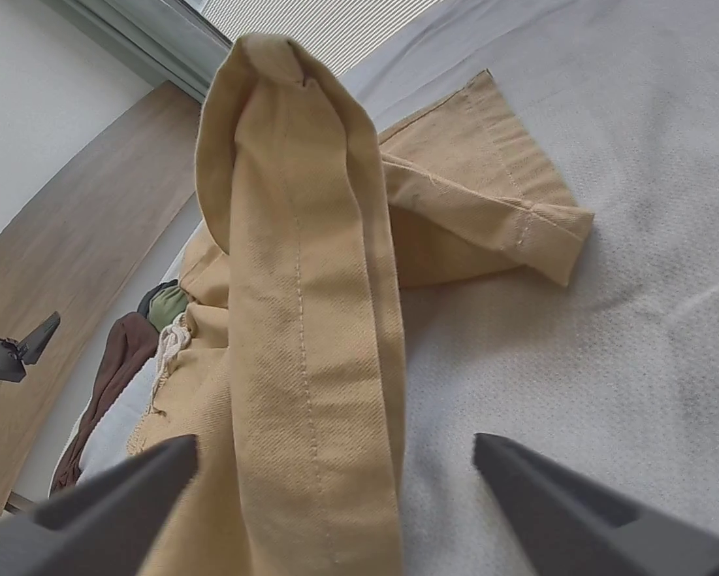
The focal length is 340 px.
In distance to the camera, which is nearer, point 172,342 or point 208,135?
point 208,135

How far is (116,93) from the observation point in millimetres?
968

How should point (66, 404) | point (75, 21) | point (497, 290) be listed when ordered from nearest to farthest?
1. point (497, 290)
2. point (66, 404)
3. point (75, 21)

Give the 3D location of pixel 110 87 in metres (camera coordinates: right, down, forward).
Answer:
(-0.935, -0.750, 0.954)

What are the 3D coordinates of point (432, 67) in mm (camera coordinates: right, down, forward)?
(92, -262, 356)

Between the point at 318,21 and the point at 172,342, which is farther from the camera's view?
the point at 318,21

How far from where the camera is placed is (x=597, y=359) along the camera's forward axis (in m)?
0.090

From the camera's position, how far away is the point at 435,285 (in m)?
0.153

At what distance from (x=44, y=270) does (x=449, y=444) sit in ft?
3.572

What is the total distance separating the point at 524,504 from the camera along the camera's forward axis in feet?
0.228

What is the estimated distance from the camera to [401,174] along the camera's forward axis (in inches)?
4.77

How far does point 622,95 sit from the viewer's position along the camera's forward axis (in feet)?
0.434

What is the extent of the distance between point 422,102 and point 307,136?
0.264m

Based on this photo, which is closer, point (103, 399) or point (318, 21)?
point (103, 399)

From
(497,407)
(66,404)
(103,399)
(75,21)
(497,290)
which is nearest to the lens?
(497,407)

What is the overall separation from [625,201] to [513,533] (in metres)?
0.118

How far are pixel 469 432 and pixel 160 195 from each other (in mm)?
1175

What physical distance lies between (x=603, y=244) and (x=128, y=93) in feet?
4.942

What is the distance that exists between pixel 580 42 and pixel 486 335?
0.737 feet

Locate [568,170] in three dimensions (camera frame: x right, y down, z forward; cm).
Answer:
(9.7, -5.2, 13.7)

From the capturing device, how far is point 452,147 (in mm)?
213

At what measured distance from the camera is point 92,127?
891 mm

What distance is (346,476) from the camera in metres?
0.078
